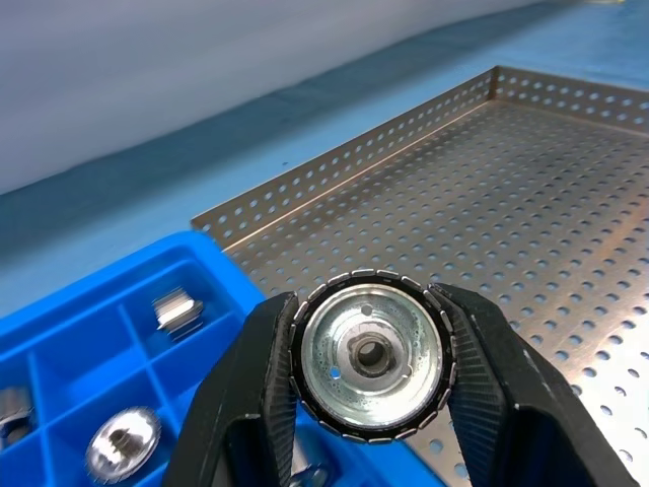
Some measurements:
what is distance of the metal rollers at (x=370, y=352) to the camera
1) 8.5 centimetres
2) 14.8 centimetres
1)
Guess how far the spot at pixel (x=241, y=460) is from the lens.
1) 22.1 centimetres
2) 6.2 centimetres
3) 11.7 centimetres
2)
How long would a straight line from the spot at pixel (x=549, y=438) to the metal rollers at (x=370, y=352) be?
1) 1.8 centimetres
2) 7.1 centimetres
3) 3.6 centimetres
3)
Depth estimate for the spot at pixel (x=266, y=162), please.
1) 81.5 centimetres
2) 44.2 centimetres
2)
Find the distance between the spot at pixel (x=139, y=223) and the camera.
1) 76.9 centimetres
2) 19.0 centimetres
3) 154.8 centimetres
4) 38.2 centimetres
4)
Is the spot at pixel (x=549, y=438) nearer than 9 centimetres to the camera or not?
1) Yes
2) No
1)
